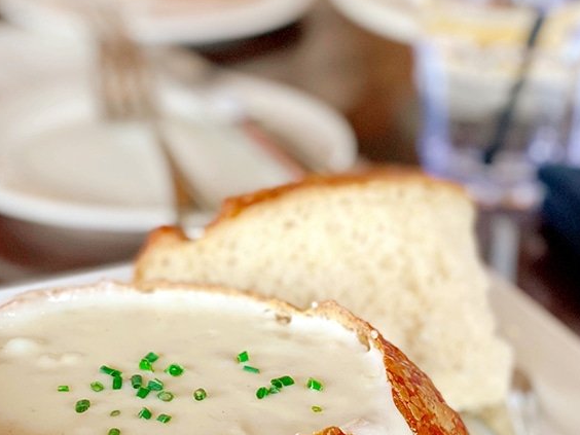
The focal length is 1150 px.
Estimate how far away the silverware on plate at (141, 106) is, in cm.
54.6
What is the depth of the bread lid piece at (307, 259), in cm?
35.5
